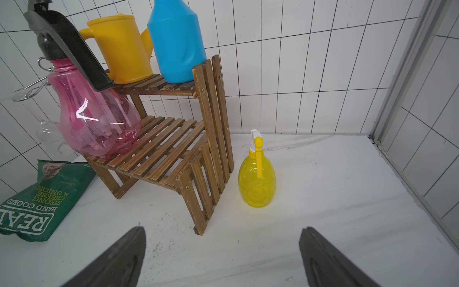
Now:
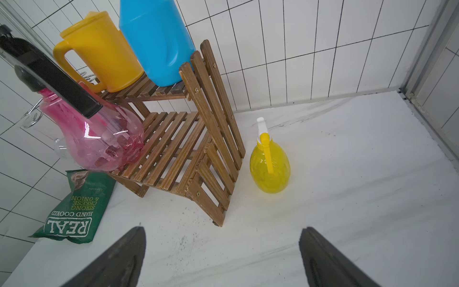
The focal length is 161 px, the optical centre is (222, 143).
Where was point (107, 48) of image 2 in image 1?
[127, 44]
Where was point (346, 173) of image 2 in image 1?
[325, 197]
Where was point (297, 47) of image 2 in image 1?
[288, 85]
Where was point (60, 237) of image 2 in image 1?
[8, 231]
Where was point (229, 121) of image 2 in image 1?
[224, 131]
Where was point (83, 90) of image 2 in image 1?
[99, 67]
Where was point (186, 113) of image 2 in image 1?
[183, 120]
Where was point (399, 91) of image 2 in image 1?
[368, 137]
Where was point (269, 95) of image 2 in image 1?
[260, 123]
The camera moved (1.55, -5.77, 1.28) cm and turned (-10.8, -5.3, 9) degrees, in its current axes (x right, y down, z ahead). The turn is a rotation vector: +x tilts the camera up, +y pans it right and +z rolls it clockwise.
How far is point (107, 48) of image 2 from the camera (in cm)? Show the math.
In image 1: (127, 44)
Lens distortion: small, but non-square pixels can throw off triangulation
Estimated depth: about 31.6 cm
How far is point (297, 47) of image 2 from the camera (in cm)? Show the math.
In image 1: (288, 85)
Lens distortion: small, but non-square pixels can throw off triangulation
Estimated depth: about 46.4 cm
